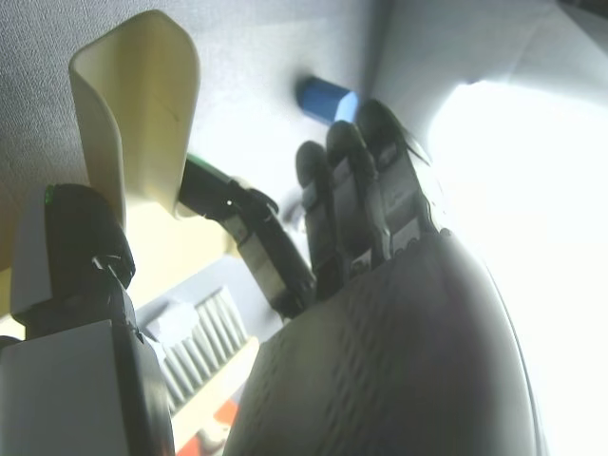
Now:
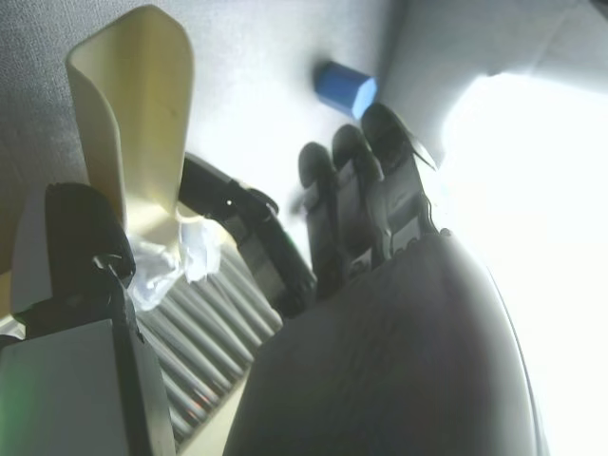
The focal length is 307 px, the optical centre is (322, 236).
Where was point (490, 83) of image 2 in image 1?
[470, 90]
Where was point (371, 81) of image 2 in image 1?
[352, 94]
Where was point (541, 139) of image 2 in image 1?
[523, 143]
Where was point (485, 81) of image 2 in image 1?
[465, 89]
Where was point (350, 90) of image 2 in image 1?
[332, 104]
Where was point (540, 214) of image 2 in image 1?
[526, 214]
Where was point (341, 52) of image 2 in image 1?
[322, 68]
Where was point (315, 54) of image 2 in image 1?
[297, 71]
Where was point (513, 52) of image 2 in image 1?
[490, 61]
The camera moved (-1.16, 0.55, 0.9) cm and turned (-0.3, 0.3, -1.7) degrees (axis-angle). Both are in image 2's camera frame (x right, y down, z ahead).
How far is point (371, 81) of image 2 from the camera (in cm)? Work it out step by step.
Match in image 1: (352, 94)
Lens distortion: small
With the camera's turn undone = (352, 94) rotated by (0.3, -0.3, 1.7) degrees = (355, 93)
Disparity in x = 355 - 371 = -16 px
Pixels from centre = 355 - 322 = 33 px
Depth = (focal length · move right - pixels from centre · move ahead) / disparity = (307 · (-1.16) - 33 · 0.9) / (-16) = (-356.12 - 29.7) / (-16) = -385.82 / (-16) = 24.1 cm
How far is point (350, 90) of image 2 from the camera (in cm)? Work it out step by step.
Match in image 1: (332, 104)
Lens distortion: small
With the camera's turn undone = (332, 104) rotated by (0.3, -0.3, 1.7) degrees = (334, 102)
Disparity in x = 334 - 350 = -16 px
Pixels from centre = 334 - 322 = 12 px
Depth = (focal length · move right - pixels from centre · move ahead) / disparity = (307 · (-1.16) - 12 · 0.9) / (-16) = (-356.12 - 10.8) / (-16) = -366.92 / (-16) = 22.9 cm
